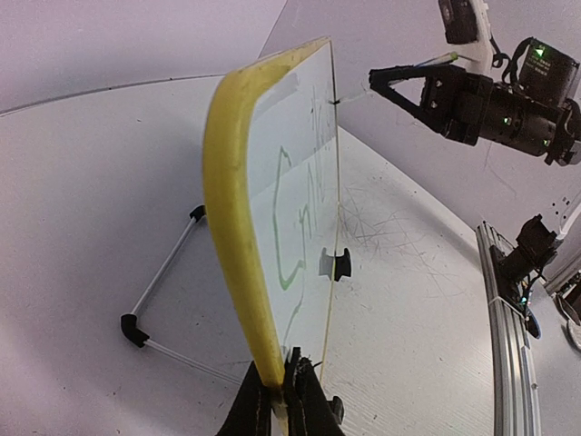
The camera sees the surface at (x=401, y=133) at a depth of 0.707 m.
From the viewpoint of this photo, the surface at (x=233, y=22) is 0.598 m away.
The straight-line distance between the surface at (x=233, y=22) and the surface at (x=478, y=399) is 0.806 m.
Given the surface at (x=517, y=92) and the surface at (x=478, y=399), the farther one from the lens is the surface at (x=478, y=399).
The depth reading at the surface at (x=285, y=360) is 0.077 m.
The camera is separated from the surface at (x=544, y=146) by 0.236 m.
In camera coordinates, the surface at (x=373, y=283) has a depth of 0.352 m.
